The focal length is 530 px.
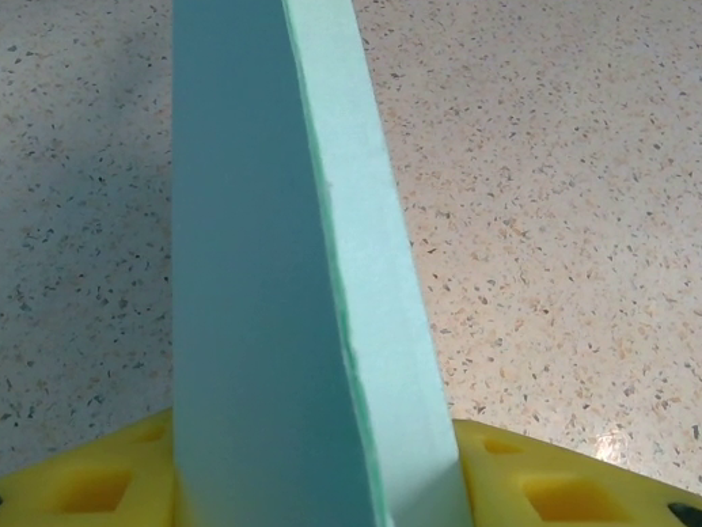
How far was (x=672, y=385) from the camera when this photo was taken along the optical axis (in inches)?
8.84

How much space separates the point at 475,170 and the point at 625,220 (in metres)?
0.076

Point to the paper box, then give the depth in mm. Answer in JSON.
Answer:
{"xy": [243, 265], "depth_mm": 75}

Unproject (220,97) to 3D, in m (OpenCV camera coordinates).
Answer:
(-0.023, -0.029, 0.090)

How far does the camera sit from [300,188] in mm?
77

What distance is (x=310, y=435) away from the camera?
63mm

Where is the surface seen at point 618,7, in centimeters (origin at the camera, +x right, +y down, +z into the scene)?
(17.0, -16.3, 33.9)

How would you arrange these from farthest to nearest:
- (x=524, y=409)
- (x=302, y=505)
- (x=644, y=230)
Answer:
(x=644, y=230) → (x=524, y=409) → (x=302, y=505)

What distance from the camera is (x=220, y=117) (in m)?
0.088

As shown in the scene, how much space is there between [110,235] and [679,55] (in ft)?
1.116

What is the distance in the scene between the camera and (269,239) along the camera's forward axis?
7.6cm

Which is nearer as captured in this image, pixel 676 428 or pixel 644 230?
pixel 676 428

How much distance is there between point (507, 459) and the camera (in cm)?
7.4

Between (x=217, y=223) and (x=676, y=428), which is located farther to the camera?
(x=676, y=428)

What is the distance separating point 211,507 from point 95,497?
1.5cm

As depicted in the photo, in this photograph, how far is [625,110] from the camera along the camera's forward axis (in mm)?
295

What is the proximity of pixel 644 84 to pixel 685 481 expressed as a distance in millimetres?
215

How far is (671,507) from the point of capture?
2.51 inches
